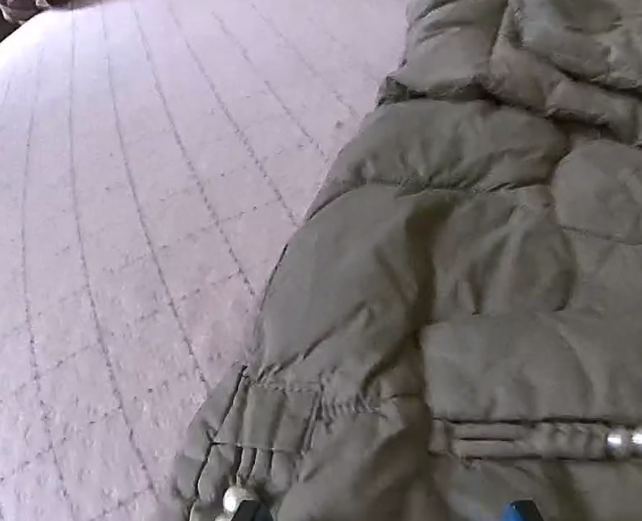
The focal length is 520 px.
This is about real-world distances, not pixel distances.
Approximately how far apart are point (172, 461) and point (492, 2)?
13.06 inches

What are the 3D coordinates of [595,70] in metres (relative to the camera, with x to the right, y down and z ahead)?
(0.142, -0.112, 0.245)

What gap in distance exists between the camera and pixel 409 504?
0.412 feet

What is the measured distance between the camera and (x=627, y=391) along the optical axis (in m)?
0.145

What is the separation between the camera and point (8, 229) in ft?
0.904

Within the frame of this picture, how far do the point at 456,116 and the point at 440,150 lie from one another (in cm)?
3.3

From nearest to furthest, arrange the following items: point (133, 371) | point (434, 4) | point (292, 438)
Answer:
1. point (292, 438)
2. point (133, 371)
3. point (434, 4)

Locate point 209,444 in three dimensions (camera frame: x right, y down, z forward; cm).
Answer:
(-3.7, 5.7, 15.7)

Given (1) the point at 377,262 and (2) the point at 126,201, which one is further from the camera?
(2) the point at 126,201

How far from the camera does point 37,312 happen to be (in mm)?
227

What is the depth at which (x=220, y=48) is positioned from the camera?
40.5cm

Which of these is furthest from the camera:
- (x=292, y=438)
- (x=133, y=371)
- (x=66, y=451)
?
(x=133, y=371)

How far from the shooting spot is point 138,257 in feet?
0.800

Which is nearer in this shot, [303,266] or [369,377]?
[369,377]

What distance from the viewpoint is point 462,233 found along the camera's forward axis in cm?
20.0

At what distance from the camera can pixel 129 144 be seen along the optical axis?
0.317 meters

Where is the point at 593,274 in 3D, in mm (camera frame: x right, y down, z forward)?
(106, 2, 186)

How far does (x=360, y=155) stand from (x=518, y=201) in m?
0.070

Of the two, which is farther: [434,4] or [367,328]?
[434,4]

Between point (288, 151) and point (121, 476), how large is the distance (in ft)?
0.636

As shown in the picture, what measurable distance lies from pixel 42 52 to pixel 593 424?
1.936 feet

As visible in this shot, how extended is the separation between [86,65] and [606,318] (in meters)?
0.460

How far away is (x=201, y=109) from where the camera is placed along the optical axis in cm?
33.7
